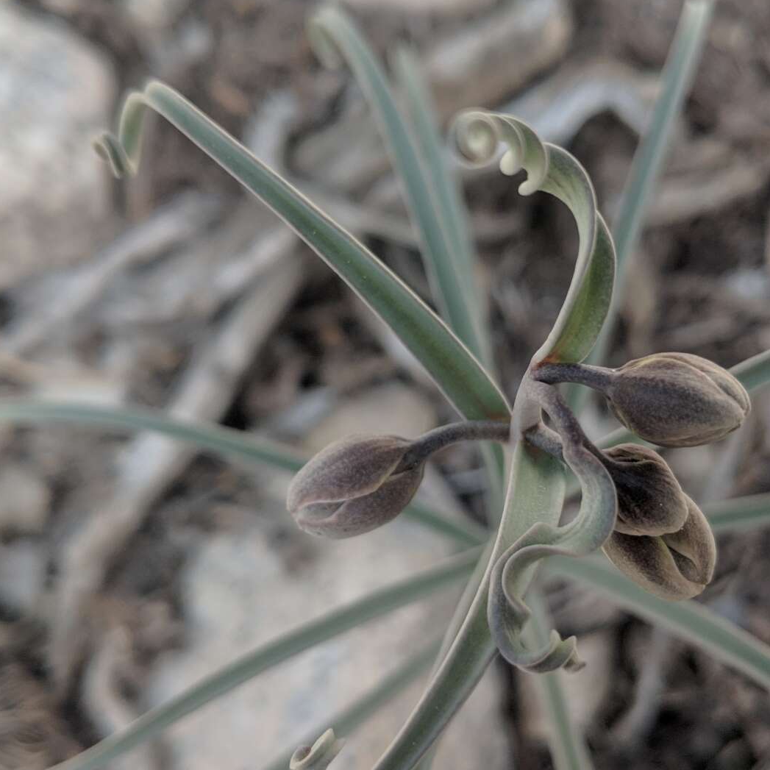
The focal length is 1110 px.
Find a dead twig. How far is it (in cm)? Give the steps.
Location: (161, 460)
Opposite edges: (49, 668), (296, 255)
Size in pixels = √((296 − 49)² + (668 − 255)²) = 481 px
True size ≈ 9.2 cm
Depth = focal length × true size ÷ size in pixels = 1110 × 9.2 ÷ 481 = 21.2 cm
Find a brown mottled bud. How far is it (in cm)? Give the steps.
Location: (677, 399)
Opposite edges: (607, 390), (750, 409)
Size in pixels = √((750 − 607)² + (409 − 390)²) = 144 px
True size ≈ 1.4 cm
Depth = focal length × true size ÷ size in pixels = 1110 × 1.4 ÷ 144 = 10.8 cm
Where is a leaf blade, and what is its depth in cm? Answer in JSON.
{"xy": [201, 439], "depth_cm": 16.0}
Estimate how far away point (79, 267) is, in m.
0.224
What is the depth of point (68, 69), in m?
0.219
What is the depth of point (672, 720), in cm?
20.2
